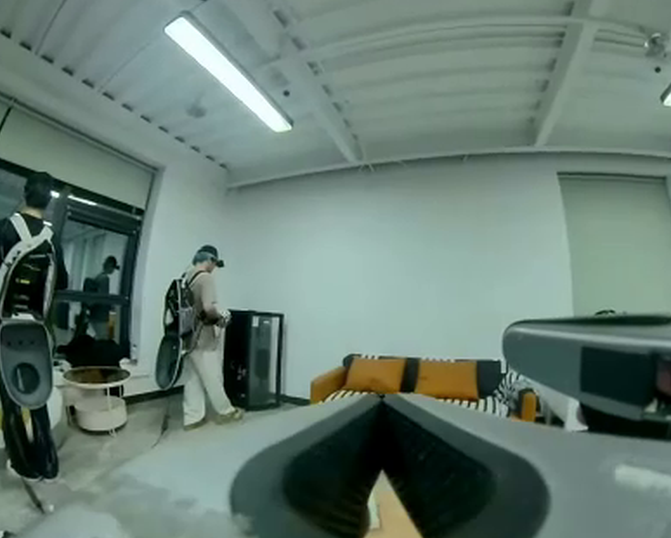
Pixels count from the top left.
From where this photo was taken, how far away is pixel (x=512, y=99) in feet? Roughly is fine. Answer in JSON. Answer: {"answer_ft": 6}
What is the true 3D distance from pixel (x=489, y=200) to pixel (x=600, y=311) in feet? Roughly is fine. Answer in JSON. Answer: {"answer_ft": 5}
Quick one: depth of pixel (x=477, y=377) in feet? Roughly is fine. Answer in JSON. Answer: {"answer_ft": 6}
